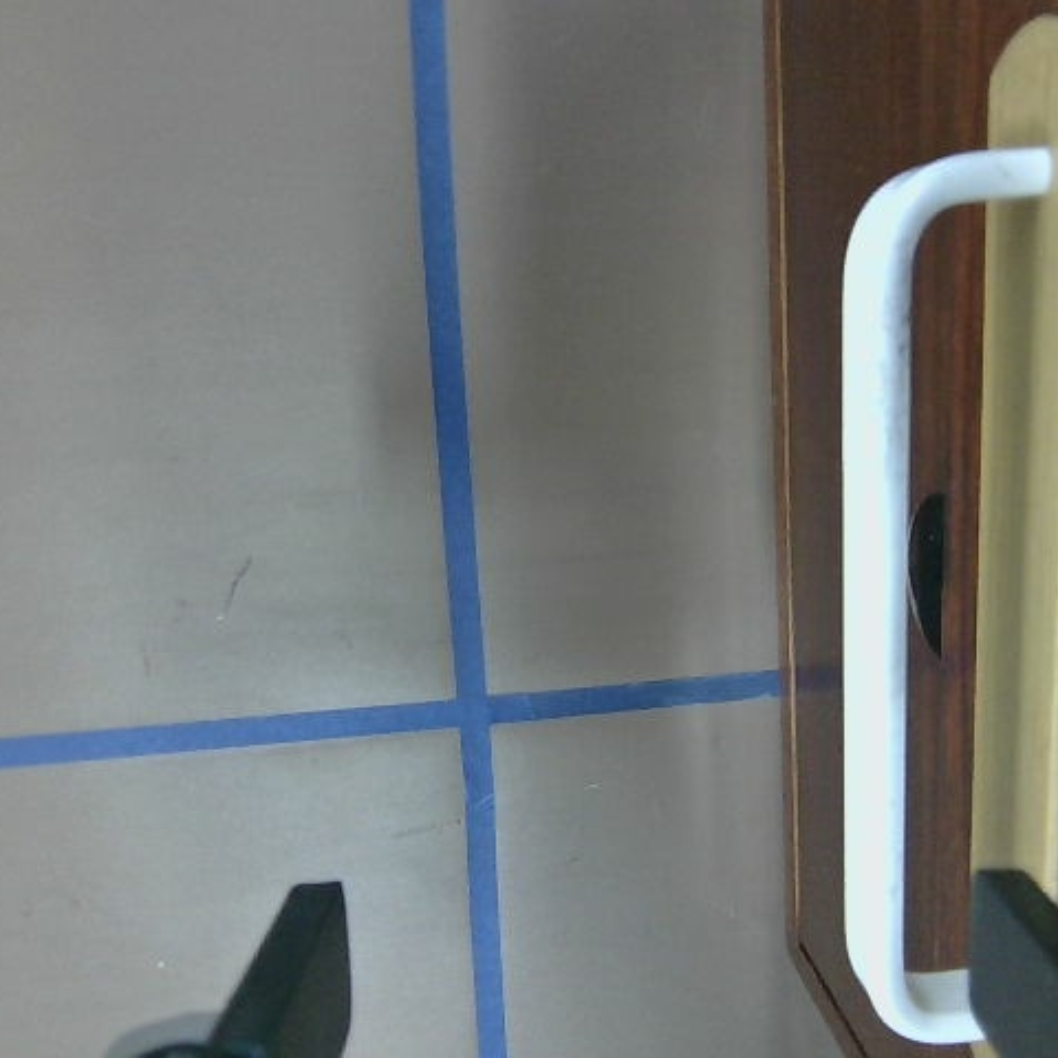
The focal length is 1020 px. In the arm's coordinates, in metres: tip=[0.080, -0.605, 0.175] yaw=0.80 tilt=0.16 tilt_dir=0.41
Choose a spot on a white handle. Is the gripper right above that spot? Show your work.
White handle: pixel (926, 1008)
Spot straight below the gripper: (531, 613)
Gap right in the image ~ 0.060 m
Gap up in the image ~ -0.043 m
Image right, in the arm's axes = (cos(yaw), sin(yaw)) = (cos(0.80), sin(0.80)) = (0.697, 0.717)
Image up, in the arm's axes = (-sin(yaw), cos(yaw)) = (-0.717, 0.697)
Move = gap right * image right + gap up * image up = 0.060 * (0.697, 0.717) + (-0.043) * (-0.717, 0.697) = (0.073, 0.013) m
Goal = tip + move = (0.080, -0.605) + (0.073, 0.013) = (0.153, -0.592) m
Distance to move = sqrt(0.073**2 + 0.013**2) = 0.074 m
Lined up (within 0.02 m)? 0.074 >= 0.02, so no
